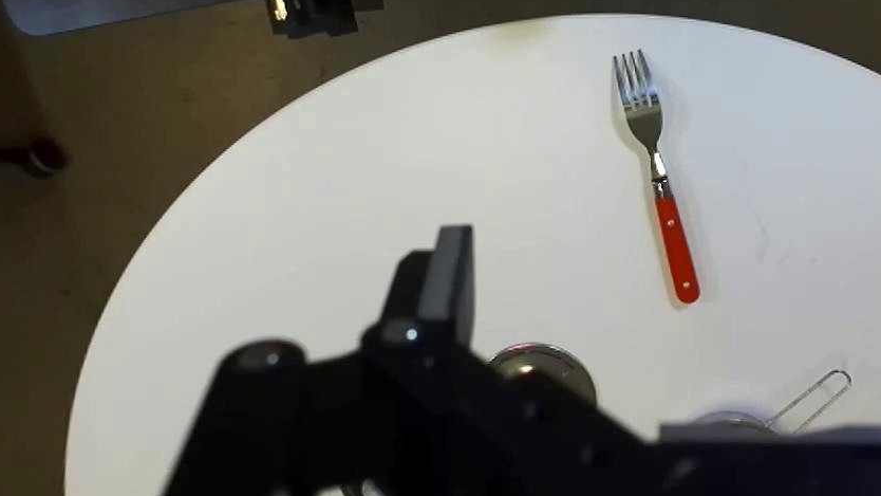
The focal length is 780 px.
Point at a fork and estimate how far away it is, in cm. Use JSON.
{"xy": [641, 104], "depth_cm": 55.2}
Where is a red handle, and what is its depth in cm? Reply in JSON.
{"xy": [674, 233], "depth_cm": 57.2}
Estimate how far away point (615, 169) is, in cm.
57.7
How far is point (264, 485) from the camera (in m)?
0.085
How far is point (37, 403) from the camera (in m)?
1.547
